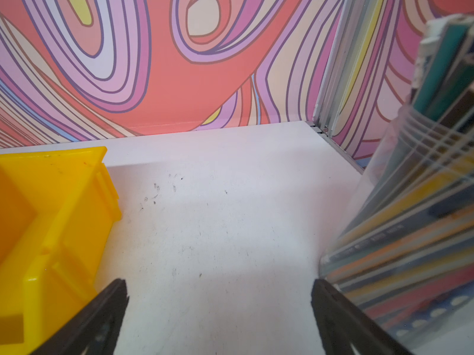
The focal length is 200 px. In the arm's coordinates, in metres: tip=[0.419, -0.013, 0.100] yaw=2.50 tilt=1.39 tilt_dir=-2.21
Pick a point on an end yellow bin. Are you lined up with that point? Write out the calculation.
End yellow bin: at (30, 210)
Where the gripper would land if lowered straight down: (221, 352)
Offset right in the picture ≈ -0.231 m
Offset up in the picture ≈ 0.123 m
Picture right, in the arm's axes = (cos(yaw), sin(yaw)) = (cos(2.50), sin(2.50)) = (-0.801, 0.598)
Picture up, in the arm's axes = (-sin(yaw), cos(yaw)) = (-0.598, -0.801)
Move = offset right · picture right + offset up · picture up = -0.231 · (-0.801, 0.598) + 0.123 · (-0.598, -0.801) = (0.111, -0.237) m
Goal = tip + move = (0.419, -0.013) + (0.111, -0.237) = (0.530, -0.250) m
Length of the move = √(0.111² + (-0.237)²) = 0.262 m
Lined up (within 0.02 m)? 0.262 ≥ 0.02, so no
